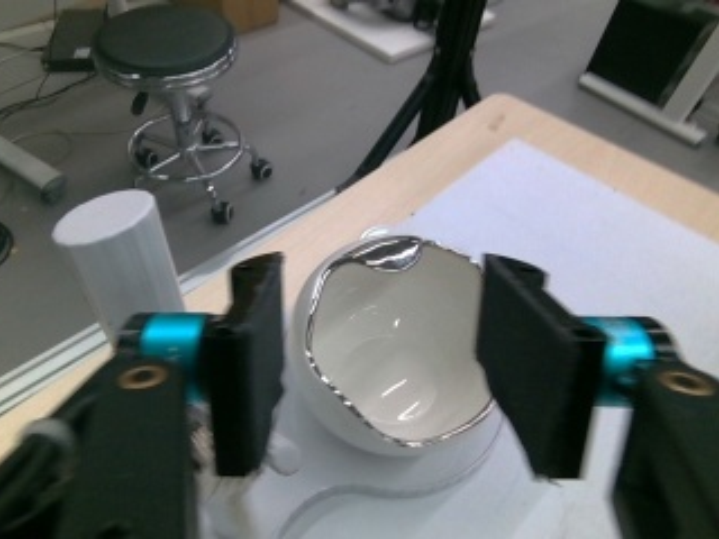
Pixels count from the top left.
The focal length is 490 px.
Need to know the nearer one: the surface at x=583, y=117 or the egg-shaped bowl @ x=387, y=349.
the egg-shaped bowl @ x=387, y=349
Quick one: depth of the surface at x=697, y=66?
1.66m
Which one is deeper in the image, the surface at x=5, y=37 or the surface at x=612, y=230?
the surface at x=5, y=37
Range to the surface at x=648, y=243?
0.49m
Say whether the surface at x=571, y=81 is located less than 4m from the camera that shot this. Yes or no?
yes
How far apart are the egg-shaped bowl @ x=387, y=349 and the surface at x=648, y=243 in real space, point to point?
0.31m
